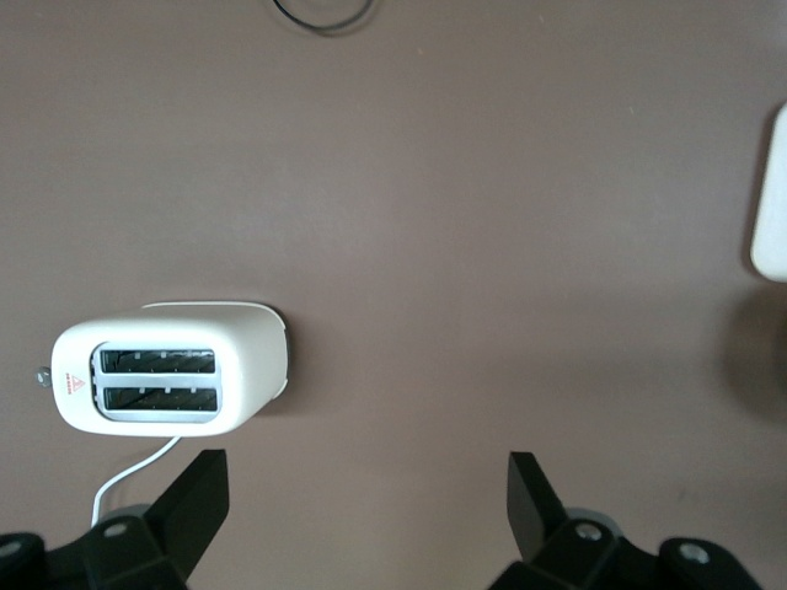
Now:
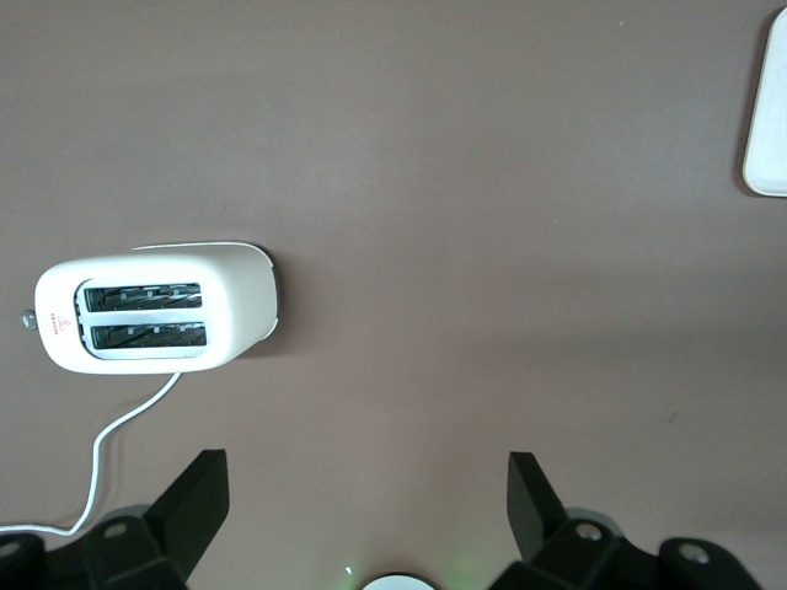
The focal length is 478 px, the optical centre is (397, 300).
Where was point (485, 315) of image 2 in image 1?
[493, 384]
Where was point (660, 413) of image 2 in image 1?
[670, 491]
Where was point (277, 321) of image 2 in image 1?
[286, 382]
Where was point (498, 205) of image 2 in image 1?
[509, 277]
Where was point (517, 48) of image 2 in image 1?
[530, 129]
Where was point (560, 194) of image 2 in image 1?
[570, 269]
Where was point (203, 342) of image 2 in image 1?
[213, 406]
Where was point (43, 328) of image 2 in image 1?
[57, 387]
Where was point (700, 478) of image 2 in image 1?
hidden
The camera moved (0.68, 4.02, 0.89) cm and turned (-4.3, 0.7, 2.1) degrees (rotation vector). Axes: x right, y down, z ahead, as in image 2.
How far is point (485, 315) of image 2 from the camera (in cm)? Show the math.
Match in image 1: (493, 384)
Lens distortion: small
With the camera's turn undone = (493, 384) rotated by (4.3, -0.7, -2.1) degrees = (488, 344)
Shift in y = 344 - 315 = 29 px
Pixels from centre = 344 - 300 = 44 px
Depth = (focal length * move down - pixels from centre * move ahead) / shift = (478 * 4.02 - 44 * 0.89) / 29 = (1921.56 - 39.16) / 29 = 1882.4 / 29 = 64.9 cm
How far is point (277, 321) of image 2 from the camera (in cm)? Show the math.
Match in image 1: (286, 382)
Lens distortion: small
With the camera's turn undone = (286, 382) rotated by (4.3, -0.7, -2.1) degrees = (283, 350)
Shift in y = 350 - 321 = 29 px
Pixels from centre = 350 - 300 = 50 px
Depth = (focal length * move down - pixels from centre * move ahead) / shift = (478 * 4.02 - 50 * 0.89) / 29 = (1921.56 - 44.5) / 29 = 1877.06 / 29 = 64.7 cm
